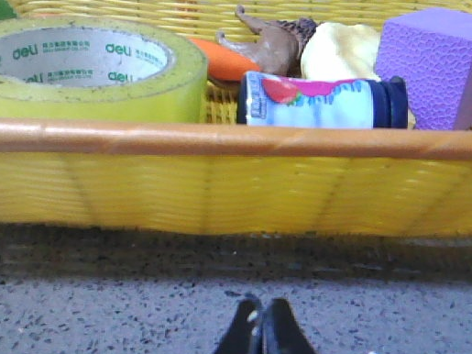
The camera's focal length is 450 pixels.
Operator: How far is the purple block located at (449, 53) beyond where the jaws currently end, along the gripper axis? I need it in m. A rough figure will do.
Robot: Approx. 0.17 m
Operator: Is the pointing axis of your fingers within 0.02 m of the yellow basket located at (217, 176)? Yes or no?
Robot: No
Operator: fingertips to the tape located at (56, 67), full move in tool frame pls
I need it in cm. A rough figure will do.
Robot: 11 cm to the left; 6 cm up; 15 cm forward
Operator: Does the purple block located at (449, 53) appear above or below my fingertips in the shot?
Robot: Above
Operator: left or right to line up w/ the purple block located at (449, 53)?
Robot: Right
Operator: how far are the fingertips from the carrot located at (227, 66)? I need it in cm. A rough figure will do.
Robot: Approx. 21 cm
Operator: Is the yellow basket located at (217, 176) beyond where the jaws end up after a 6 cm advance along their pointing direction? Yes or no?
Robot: No
